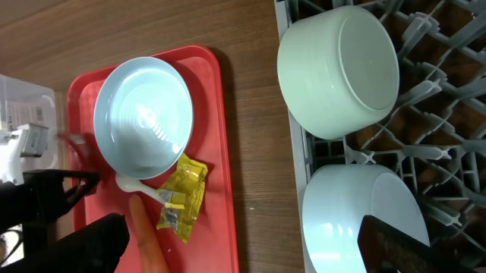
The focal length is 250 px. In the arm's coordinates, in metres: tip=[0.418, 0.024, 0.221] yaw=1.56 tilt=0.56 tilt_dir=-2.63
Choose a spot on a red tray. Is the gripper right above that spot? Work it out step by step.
Red tray: pixel (206, 255)
Spot straight below the gripper: (294, 172)
Offset right in the picture ≈ -0.123 m
Offset up in the picture ≈ -0.122 m
Picture right, in the arm's axes = (cos(yaw), sin(yaw)) = (cos(1.56), sin(1.56)) = (0.011, 1.000)
Picture up, in the arm's axes = (-sin(yaw), cos(yaw)) = (-1.000, 0.011)
Move = offset right × picture right + offset up × picture up = -0.123 × (0.011, 1.000) + (-0.122) × (-1.000, 0.011) = (0.121, -0.124) m
Target = tip + move = (0.418, 0.024) + (0.121, -0.124) = (0.539, -0.100) m
Distance to move = √(0.121² + (-0.124)²) = 0.173 m
Lined up (within 0.02 m)? 0.173 ≥ 0.02, so no
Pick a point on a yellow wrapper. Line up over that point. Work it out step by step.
Yellow wrapper: pixel (186, 183)
Spot straight below the gripper: (294, 172)
Offset right in the picture ≈ -0.146 m
Offset up in the picture ≈ -0.019 m
Picture right, in the arm's axes = (cos(yaw), sin(yaw)) = (cos(1.56), sin(1.56)) = (0.011, 1.000)
Picture up, in the arm's axes = (-sin(yaw), cos(yaw)) = (-1.000, 0.011)
Move = offset right × picture right + offset up × picture up = -0.146 × (0.011, 1.000) + (-0.019) × (-1.000, 0.011) = (0.017, -0.146) m
Target = tip + move = (0.418, 0.024) + (0.017, -0.146) = (0.435, -0.122) m
Distance to move = √(0.017² + (-0.146)²) = 0.147 m
Lined up before moving (within 0.02 m)? 0.147 ≥ 0.02, so no
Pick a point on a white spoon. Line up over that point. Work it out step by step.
White spoon: pixel (130, 185)
Spot straight below the gripper: (294, 172)
Offset right in the picture ≈ -0.252 m
Offset up in the picture ≈ -0.029 m
Picture right, in the arm's axes = (cos(yaw), sin(yaw)) = (cos(1.56), sin(1.56)) = (0.011, 1.000)
Picture up, in the arm's axes = (-sin(yaw), cos(yaw)) = (-1.000, 0.011)
Move = offset right × picture right + offset up × picture up = -0.252 × (0.011, 1.000) + (-0.029) × (-1.000, 0.011) = (0.026, -0.252) m
Target = tip + move = (0.418, 0.024) + (0.026, -0.252) = (0.444, -0.228) m
Distance to move = √(0.026² + (-0.252)²) = 0.253 m
Lined up before moving (within 0.02 m)? 0.253 ≥ 0.02, so no
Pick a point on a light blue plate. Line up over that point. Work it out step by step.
Light blue plate: pixel (144, 117)
Spot straight below the gripper: (294, 172)
Offset right in the picture ≈ -0.232 m
Offset up in the picture ≈ 0.078 m
Picture right, in the arm's axes = (cos(yaw), sin(yaw)) = (cos(1.56), sin(1.56)) = (0.011, 1.000)
Picture up, in the arm's axes = (-sin(yaw), cos(yaw)) = (-1.000, 0.011)
Move = offset right × picture right + offset up × picture up = -0.232 × (0.011, 1.000) + 0.078 × (-1.000, 0.011) = (-0.081, -0.231) m
Target = tip + move = (0.418, 0.024) + (-0.081, -0.231) = (0.337, -0.207) m
Distance to move = √((-0.081)² + (-0.231)²) = 0.245 m
Lined up before moving (within 0.02 m)? 0.245 ≥ 0.02, so no
